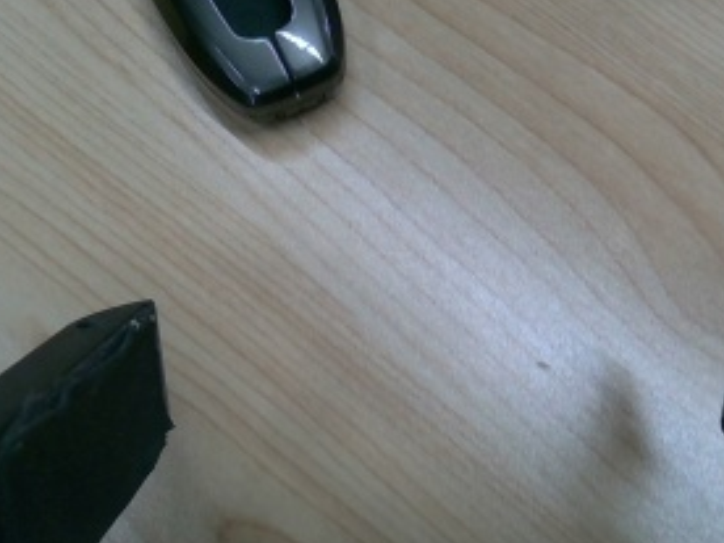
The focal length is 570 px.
Operator: What's the camera depth reading for the spot at (93,344)?
[1] 4 cm
[2] 7 cm
[3] 2 cm
Robot: [2]
Operator: the camera and the key fob at (266,32) more than 7.7 cm apart?
[1] Yes
[2] No
Robot: [1]
Operator: Need depth of the spot at (623,512) from the camera.
[1] 7 cm
[2] 11 cm
Robot: [2]
Operator: How far is the spot at (546,171) beyond the spot at (119,363) as seen from the camera?
[1] 6 cm
[2] 4 cm
Robot: [1]
Operator: Measure how far the spot at (93,344) and the key fob at (266,32) are from each other.
[1] 5 cm
[2] 3 cm
[3] 8 cm
Robot: [3]
Operator: Report the depth value at the spot at (609,379).
[1] 19 cm
[2] 11 cm
[3] 31 cm
Robot: [2]
Operator: What's the distance between the spot at (85,289) and the spot at (549,486)?
[1] 27 cm
[2] 17 cm
[3] 11 cm
Robot: [3]
Operator: Depth of the spot at (549,486) from the viewer?
[1] 11 cm
[2] 6 cm
Robot: [1]
